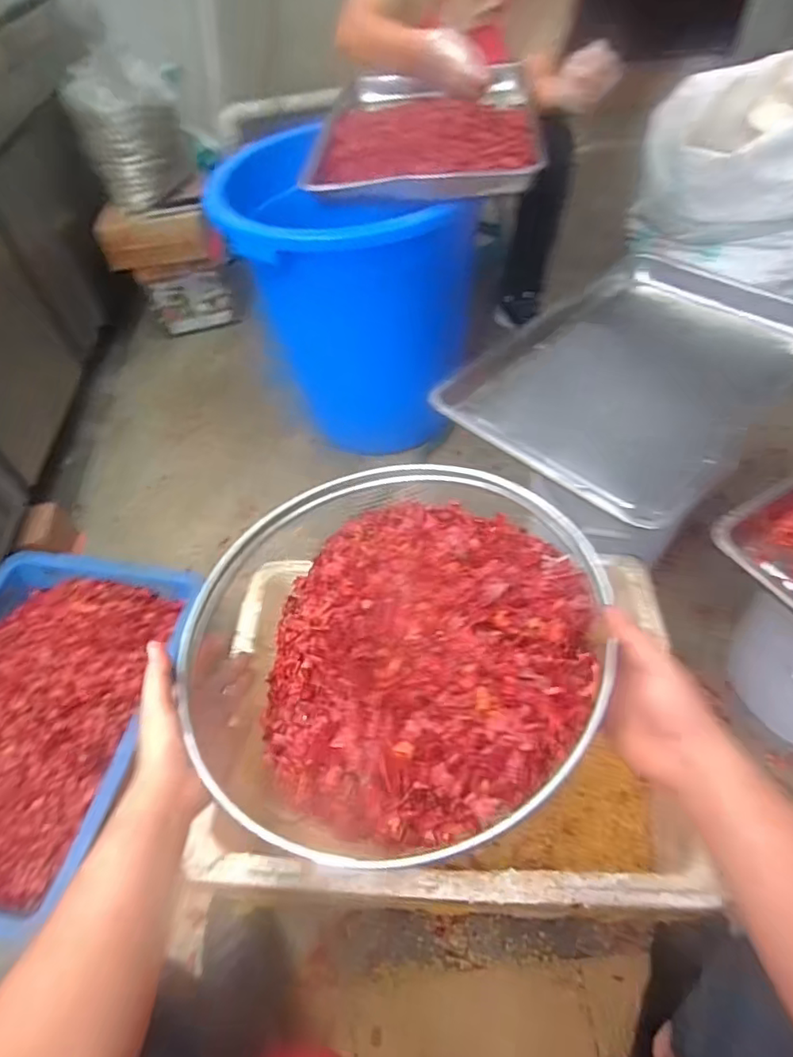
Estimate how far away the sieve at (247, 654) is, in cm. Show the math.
Endpoints: (176, 665), (615, 665)
Physical size: about 42.8 cm
Size in the image = 615 - 176 = 439 px
Focal length: about 560 px
Depth = focal length * physical size / size in the image = 560 * 42.8 / 439 = 54.6 cm
